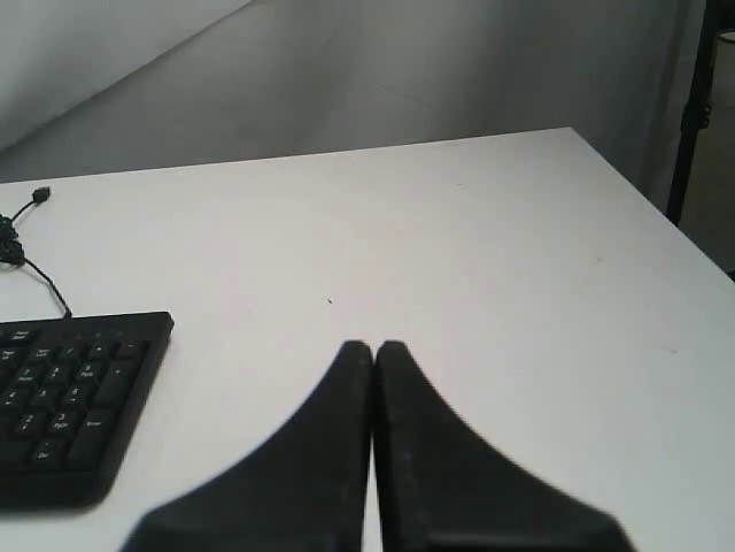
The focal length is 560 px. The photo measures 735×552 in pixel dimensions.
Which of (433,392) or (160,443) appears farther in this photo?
(160,443)

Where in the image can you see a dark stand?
[691,104]

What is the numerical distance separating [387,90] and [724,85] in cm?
48.4

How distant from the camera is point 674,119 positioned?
0.933 metres

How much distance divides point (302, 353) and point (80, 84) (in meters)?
0.658

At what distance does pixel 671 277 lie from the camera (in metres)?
0.431

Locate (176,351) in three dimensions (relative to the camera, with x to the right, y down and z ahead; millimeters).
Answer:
(-133, 69, 399)

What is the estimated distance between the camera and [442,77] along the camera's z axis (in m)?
0.884

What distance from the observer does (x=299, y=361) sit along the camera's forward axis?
0.381 meters

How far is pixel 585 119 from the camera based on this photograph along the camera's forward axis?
36.69 inches

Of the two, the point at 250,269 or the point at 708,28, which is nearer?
the point at 250,269

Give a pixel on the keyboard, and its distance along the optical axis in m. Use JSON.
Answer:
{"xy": [69, 397], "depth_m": 0.340}

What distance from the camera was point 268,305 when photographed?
1.429 ft

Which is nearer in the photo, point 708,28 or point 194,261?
point 194,261

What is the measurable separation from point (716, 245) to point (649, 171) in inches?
6.47

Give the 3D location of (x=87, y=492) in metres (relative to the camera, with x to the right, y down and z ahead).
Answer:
(-0.143, 0.124, 0.295)

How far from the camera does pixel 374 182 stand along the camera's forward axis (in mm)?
606

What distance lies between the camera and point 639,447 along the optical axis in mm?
308

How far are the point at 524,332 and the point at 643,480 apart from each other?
120 mm
